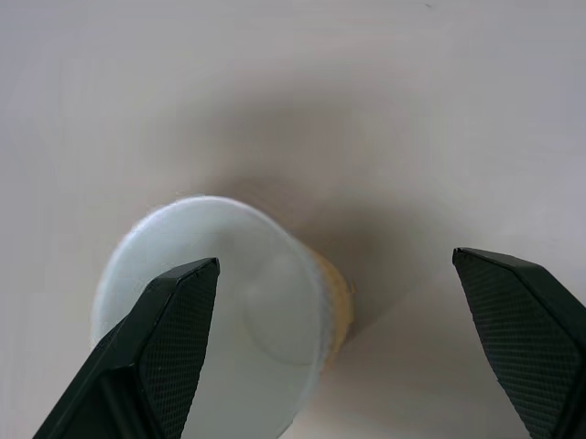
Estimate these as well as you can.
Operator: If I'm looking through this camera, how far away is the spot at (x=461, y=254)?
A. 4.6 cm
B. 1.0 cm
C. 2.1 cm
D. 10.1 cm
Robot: D
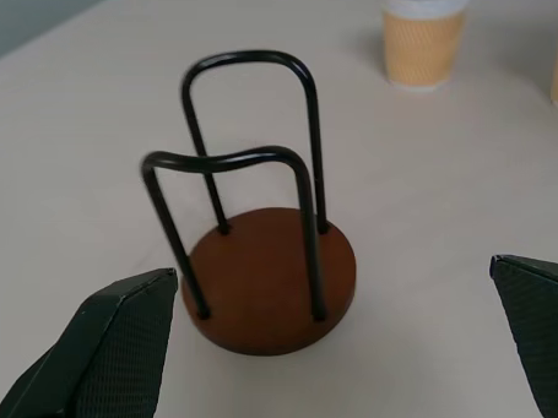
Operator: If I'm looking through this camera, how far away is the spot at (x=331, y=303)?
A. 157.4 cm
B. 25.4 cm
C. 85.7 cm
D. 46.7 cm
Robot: B
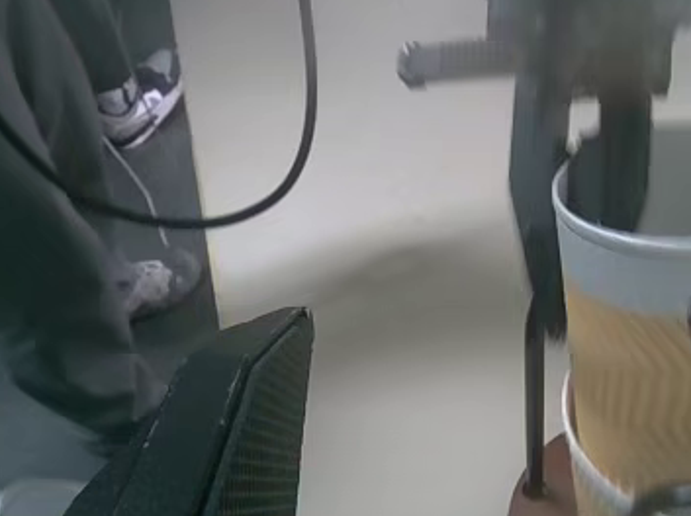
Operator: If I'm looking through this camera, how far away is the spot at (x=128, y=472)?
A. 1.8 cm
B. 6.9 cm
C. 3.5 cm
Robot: B
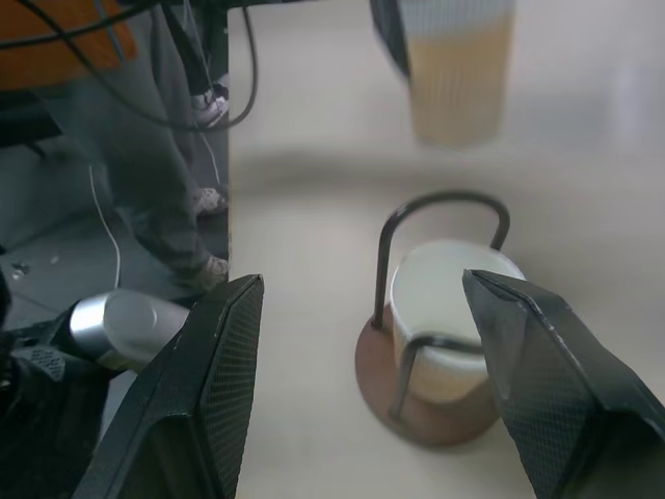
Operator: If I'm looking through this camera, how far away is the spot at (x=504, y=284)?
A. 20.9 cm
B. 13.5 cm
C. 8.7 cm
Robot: C
